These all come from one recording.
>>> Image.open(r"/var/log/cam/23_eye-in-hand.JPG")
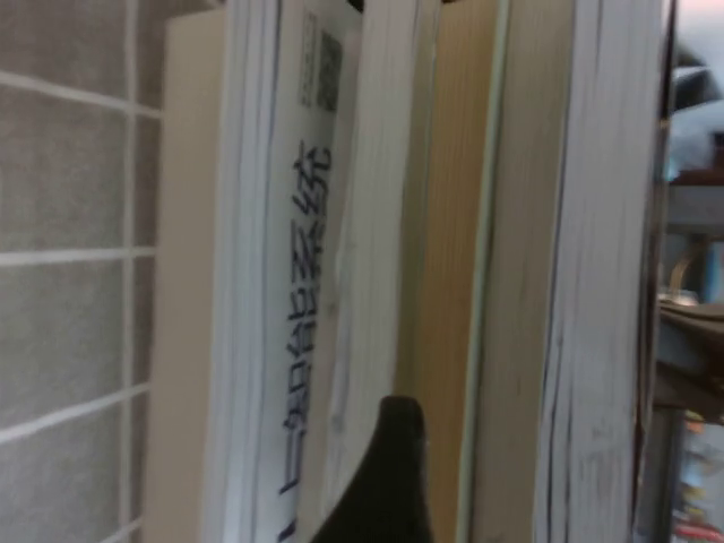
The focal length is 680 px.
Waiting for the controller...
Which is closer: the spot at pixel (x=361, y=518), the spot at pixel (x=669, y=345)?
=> the spot at pixel (x=361, y=518)
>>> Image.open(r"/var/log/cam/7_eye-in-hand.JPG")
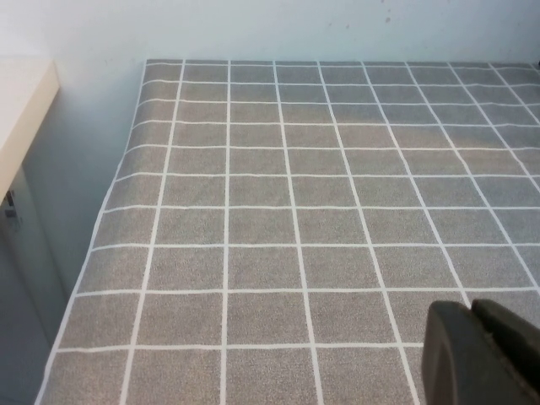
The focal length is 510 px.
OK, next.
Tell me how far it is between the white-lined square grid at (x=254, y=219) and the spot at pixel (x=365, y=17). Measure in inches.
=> approx. 12.4 inches
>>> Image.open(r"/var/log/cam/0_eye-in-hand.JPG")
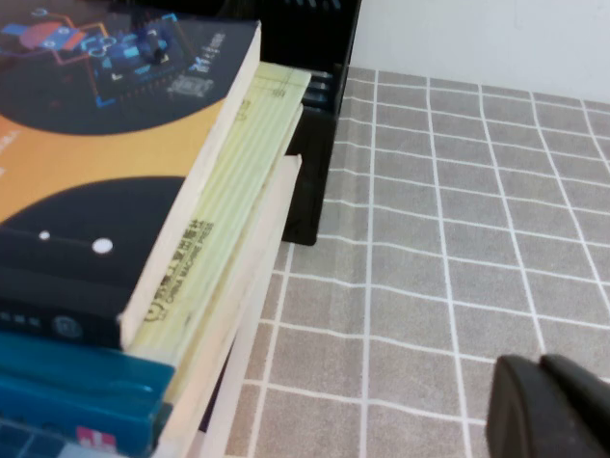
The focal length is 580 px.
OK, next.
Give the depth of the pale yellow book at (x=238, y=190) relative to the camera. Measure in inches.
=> approx. 8.0 inches
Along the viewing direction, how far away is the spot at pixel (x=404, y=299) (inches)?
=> approx. 13.3 inches
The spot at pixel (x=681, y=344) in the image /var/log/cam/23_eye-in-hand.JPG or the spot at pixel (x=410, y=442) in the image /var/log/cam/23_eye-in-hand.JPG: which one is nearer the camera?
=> the spot at pixel (x=410, y=442) in the image /var/log/cam/23_eye-in-hand.JPG
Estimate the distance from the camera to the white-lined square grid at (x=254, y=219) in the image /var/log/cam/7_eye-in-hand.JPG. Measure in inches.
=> approx. 14.7 inches
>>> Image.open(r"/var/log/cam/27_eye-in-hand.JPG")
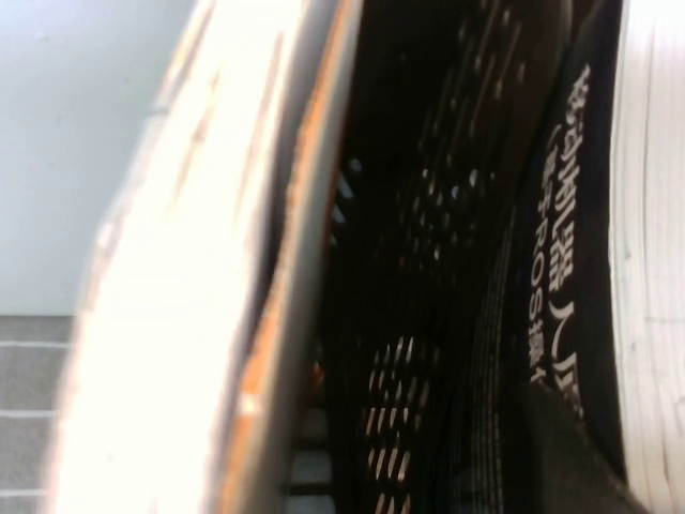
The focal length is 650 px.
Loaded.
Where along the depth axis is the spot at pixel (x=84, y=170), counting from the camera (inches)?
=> approx. 12.4 inches
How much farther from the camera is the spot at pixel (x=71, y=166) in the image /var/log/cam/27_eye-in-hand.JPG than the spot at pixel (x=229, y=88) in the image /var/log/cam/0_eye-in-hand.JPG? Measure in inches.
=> 3.7 inches
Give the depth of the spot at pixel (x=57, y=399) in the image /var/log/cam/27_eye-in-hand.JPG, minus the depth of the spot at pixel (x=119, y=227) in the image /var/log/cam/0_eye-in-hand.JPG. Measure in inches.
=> 8.5 inches
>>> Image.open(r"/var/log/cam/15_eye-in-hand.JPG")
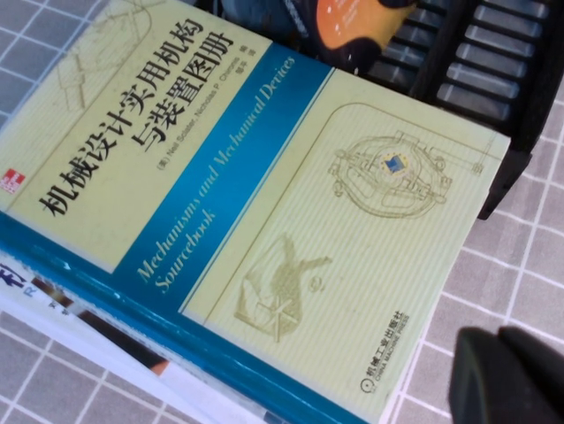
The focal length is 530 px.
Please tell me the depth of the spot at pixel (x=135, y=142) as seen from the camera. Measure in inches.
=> approx. 12.5 inches
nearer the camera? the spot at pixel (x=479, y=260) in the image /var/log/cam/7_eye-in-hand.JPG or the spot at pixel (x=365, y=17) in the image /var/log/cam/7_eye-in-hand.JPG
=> the spot at pixel (x=479, y=260) in the image /var/log/cam/7_eye-in-hand.JPG
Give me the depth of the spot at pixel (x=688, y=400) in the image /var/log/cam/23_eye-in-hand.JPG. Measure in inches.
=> approx. 14.1 inches
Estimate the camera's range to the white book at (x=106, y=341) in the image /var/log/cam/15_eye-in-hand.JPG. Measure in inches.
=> approx. 12.9 inches
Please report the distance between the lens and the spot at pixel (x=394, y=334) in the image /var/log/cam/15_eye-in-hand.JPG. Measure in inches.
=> approx. 10.4 inches
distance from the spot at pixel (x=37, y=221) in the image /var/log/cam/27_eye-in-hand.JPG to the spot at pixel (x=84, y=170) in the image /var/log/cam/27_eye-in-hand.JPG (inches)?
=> approx. 1.7 inches
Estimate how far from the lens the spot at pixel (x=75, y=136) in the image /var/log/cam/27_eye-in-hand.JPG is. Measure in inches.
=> approx. 11.8 inches
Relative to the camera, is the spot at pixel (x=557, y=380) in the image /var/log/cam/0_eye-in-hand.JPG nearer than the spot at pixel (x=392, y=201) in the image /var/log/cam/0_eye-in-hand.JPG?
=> yes
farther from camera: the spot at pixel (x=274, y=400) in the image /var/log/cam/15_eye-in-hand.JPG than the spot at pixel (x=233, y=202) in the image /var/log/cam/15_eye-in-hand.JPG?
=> no
